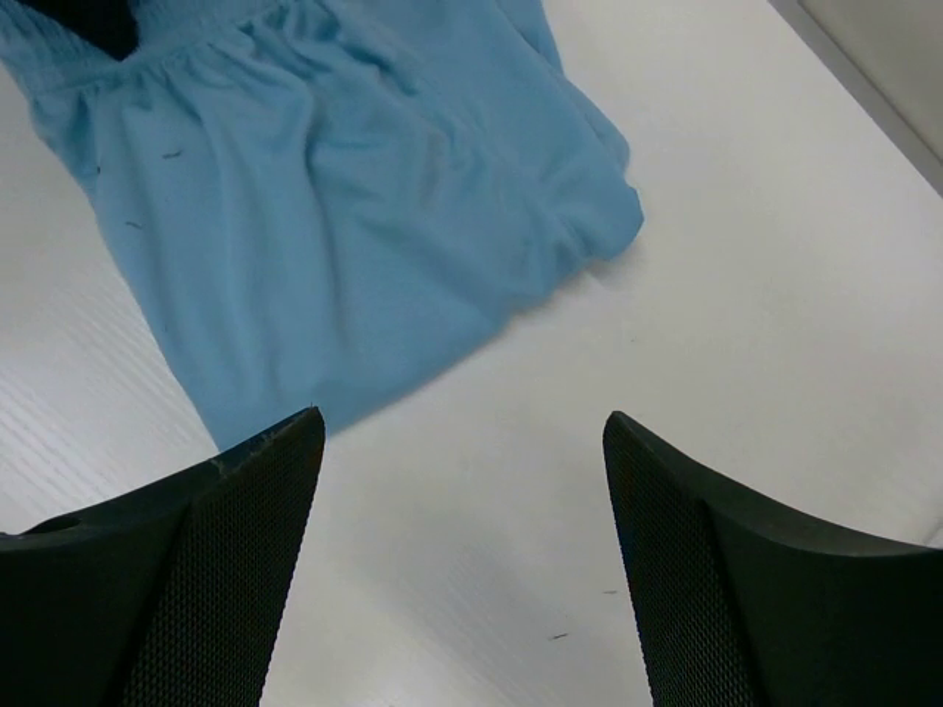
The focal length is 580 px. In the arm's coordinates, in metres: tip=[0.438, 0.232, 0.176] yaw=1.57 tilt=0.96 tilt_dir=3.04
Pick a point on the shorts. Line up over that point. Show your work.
Shorts: at (341, 221)
Where the gripper would land: (430, 409)
Error right in the image: about -0.047 m
Error up in the image: about 0.094 m
Image right, in the arm's axes = (cos(yaw), sin(yaw)) = (cos(1.57), sin(1.57)) = (0.001, 1.000)
Image up, in the arm's axes = (-sin(yaw), cos(yaw)) = (-1.000, 0.001)
Move = error right * image right + error up * image up = -0.047 * (0.001, 1.000) + 0.094 * (-1.000, 0.001) = (-0.094, -0.047) m
Target = tip + move = (0.438, 0.232) + (-0.094, -0.047) = (0.344, 0.185) m
Length of the move = sqrt((-0.094)^2 + (-0.047)^2) = 0.105 m
Lined up already (within 0.02 m)? 0.105 >= 0.02, so no
